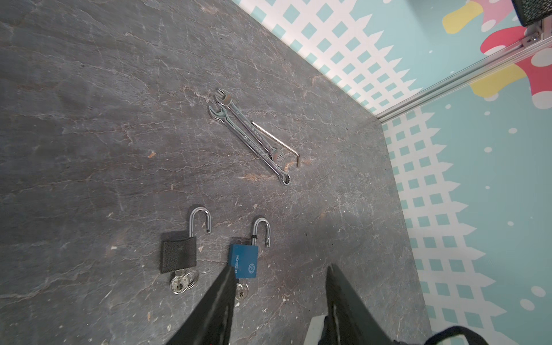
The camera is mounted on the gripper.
Query: A time-of-flight sensor at the camera times light round trips. Which gives the longer round trip: the hex key at column 276, row 139 or the blue padlock at column 243, row 261?
Result: the hex key
Query: Viewing this photo on a small screen that starts at the top and scrolls down, which of the blue padlock at column 243, row 261 or the hex key at column 276, row 139 comes into view last?
Result: the blue padlock
Query: Is the gripper's horizontal pixel coordinate larger or smaller than the black padlock at column 179, row 252's, when x is measured from the right edge of the camera image?
Result: smaller
Query: Copying the photo's arrangement of the hex key at column 276, row 139 and the black padlock at column 179, row 252 onto a shelf, which side would the hex key at column 276, row 139 occupy, left or right?
Result: right
Query: If a loop walks image rows from top to bottom, which of the blue padlock at column 243, row 261 or the hex key at column 276, row 139 does it hit last?
Result: the blue padlock
